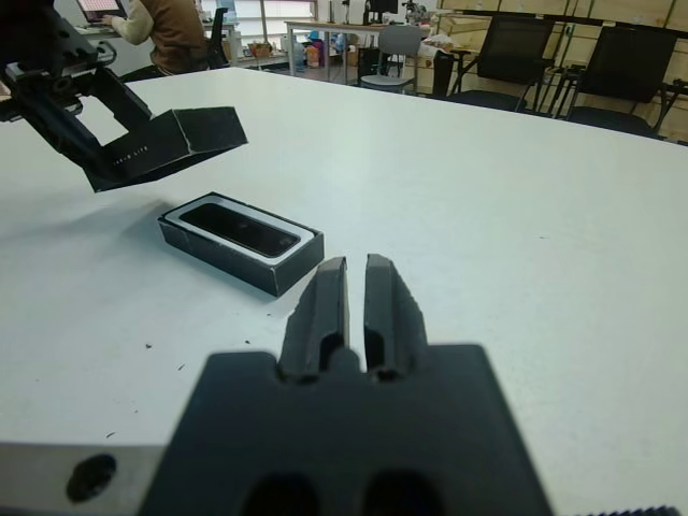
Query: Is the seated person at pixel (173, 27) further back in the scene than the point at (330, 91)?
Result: Yes.
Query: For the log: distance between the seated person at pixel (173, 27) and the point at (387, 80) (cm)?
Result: 128.1 centimeters.
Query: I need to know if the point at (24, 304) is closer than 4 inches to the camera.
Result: No.
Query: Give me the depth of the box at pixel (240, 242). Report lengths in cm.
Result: 18.9 centimeters.
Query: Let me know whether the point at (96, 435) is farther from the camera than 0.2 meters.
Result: No.
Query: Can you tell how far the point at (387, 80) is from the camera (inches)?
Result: 84.9 inches.
